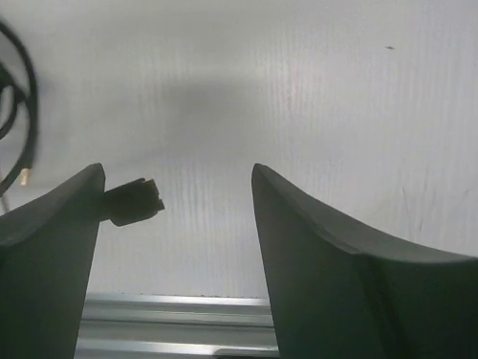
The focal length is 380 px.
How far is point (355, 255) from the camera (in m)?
0.066
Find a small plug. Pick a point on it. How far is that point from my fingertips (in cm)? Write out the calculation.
Where the fingertips would meet: pixel (180, 174), depth ≈ 14.9 cm
Small plug: pixel (134, 201), depth ≈ 15.2 cm
Ahead = object depth − fingertip depth = 15.2 − 14.9 = 0.3 cm
Right of the fingertips ≈ -1.9 cm
Down from the fingertips ≈ 1.1 cm
Total distance = √(ahead² + right² + down²) = √(0.3² + (-1.9)² + 1.1²) = 2.2 cm
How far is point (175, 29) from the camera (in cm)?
27.2
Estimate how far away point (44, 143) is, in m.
0.288
